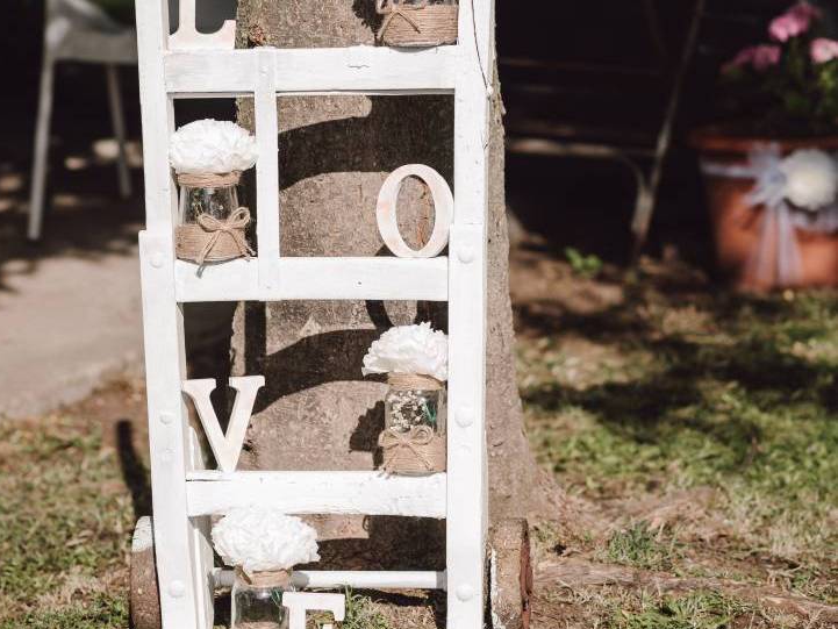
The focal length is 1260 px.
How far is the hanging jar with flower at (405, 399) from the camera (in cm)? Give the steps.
Endpoints: (404, 324), (404, 475)
True size ≈ 30.5 cm
Size in pixels = 475 − 324 = 151 px
Distance = focal length × true size / size in pixels = 1260 × 30.5 / 151 = 254.5 cm
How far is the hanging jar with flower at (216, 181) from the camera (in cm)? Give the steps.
Endpoints: (210, 118), (220, 262)
True size ≈ 28.6 cm
Size in pixels = √((220 − 210)² + (262 − 118)²) = 144 px
Distance = focal length × true size / size in pixels = 1260 × 28.6 / 144 = 250.2 cm
